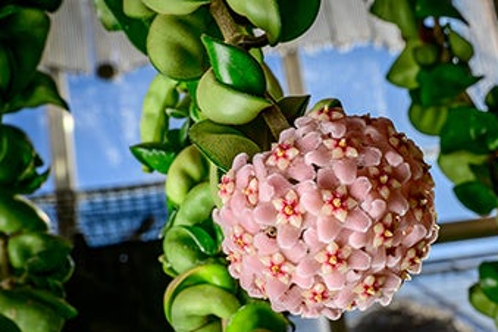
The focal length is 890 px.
gripper opening for the pink hoya flower cluster near (328, 213) - 7 centimetres
the pink hoya flower cluster near (328, 213) observed depth - 28 centimetres
